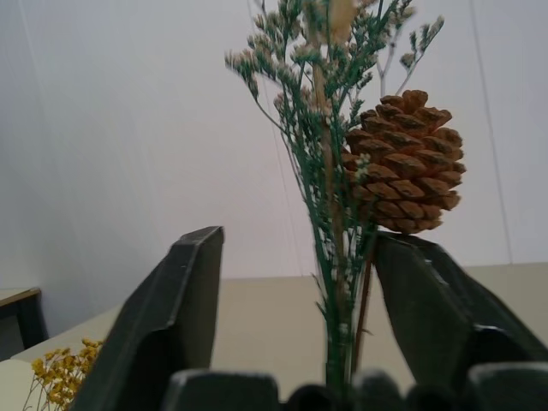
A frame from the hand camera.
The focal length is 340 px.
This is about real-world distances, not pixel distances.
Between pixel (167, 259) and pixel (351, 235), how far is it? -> 5.3 centimetres
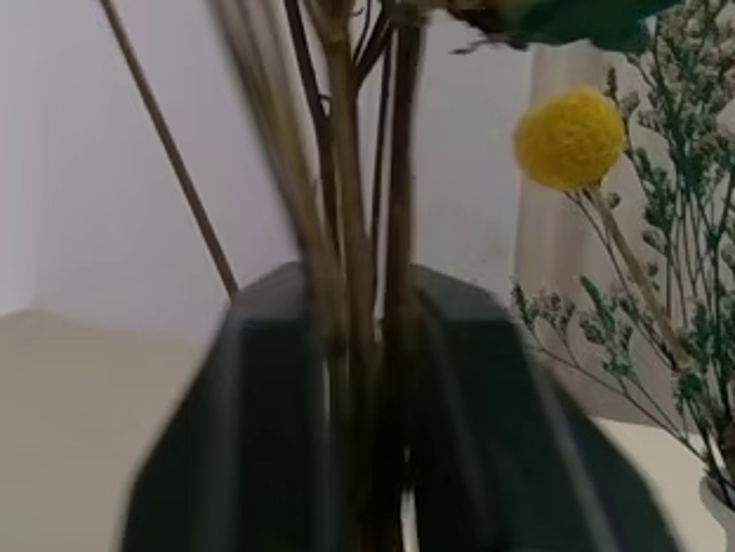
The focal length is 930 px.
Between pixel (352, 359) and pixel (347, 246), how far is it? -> 1.1 centimetres
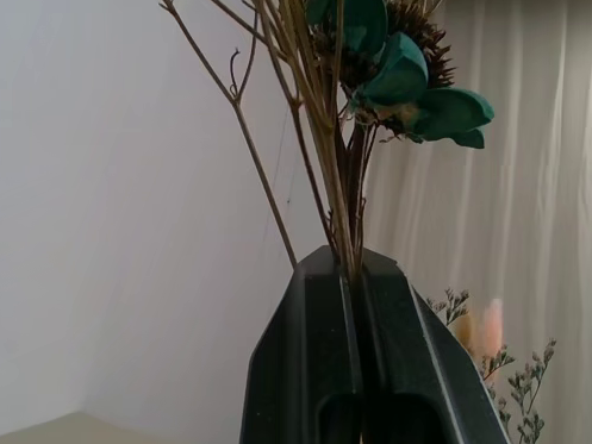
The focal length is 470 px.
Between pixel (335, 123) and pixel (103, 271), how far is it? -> 83.5 centimetres
